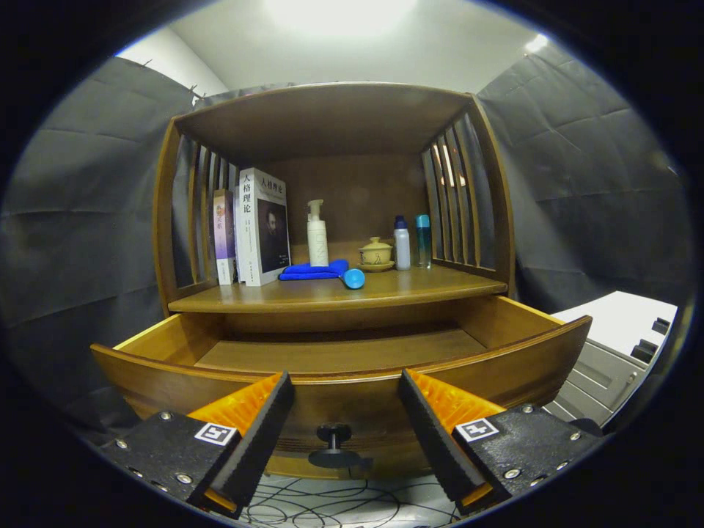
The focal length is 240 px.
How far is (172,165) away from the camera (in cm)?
29.6

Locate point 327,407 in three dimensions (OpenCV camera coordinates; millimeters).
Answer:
(-15, 110, 133)

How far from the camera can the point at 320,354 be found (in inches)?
14.07

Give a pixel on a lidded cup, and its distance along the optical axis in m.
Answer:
[375,253], 0.523 m

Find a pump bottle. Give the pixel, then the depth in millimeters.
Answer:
[317, 235], 541 millimeters

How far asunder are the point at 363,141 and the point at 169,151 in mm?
442

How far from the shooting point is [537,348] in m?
0.140

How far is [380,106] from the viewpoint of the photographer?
35.0cm

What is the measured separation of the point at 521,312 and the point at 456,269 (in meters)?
0.249

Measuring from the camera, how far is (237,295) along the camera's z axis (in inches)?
14.11

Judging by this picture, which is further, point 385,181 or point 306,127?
point 385,181

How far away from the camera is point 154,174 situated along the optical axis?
71.9cm

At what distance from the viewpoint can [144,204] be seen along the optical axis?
2.267ft

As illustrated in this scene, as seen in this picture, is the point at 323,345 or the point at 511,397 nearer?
the point at 511,397

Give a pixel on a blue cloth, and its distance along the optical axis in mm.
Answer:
[312,271], 496 mm

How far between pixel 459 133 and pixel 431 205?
0.878ft

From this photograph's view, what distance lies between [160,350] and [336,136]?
1.929ft

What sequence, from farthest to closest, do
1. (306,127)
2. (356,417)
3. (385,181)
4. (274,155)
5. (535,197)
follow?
(535,197) → (385,181) → (274,155) → (306,127) → (356,417)

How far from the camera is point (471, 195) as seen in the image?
39.0 cm

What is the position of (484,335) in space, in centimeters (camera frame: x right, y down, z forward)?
(21.7, 13.0, 33.2)
